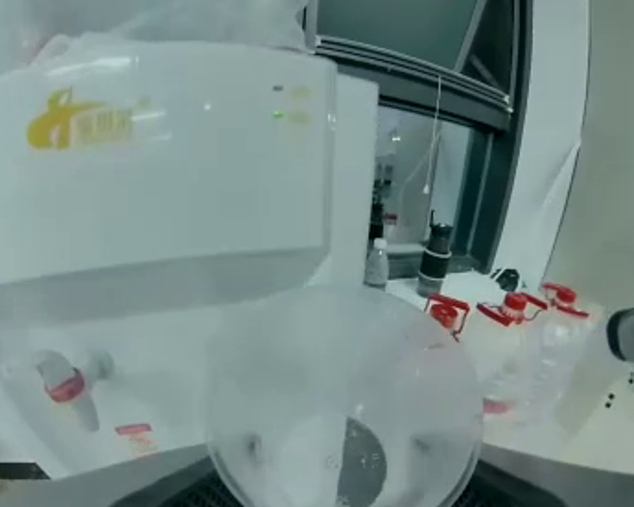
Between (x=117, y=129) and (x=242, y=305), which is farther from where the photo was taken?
(x=242, y=305)

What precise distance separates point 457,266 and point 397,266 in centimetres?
31.0

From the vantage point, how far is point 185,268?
5.65 inches

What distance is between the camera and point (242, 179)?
13.7 centimetres

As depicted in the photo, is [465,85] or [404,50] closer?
[465,85]

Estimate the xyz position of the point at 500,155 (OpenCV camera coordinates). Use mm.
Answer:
(749, -432, 1021)

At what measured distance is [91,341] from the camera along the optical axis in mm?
139

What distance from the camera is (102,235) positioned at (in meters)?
0.121

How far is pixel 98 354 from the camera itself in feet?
0.474

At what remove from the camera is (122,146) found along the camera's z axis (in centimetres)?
11.4

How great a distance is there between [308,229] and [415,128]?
1.560 m

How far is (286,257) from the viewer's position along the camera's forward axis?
0.539ft

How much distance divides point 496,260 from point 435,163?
0.633 metres

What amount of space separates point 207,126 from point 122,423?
231 mm

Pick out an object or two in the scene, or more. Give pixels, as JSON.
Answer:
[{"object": "clear plastic cup", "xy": [340, 421]}]

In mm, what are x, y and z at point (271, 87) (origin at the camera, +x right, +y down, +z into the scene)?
(-22, -81, 129)

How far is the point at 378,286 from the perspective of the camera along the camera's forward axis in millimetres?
708

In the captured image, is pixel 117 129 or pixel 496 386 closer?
pixel 117 129
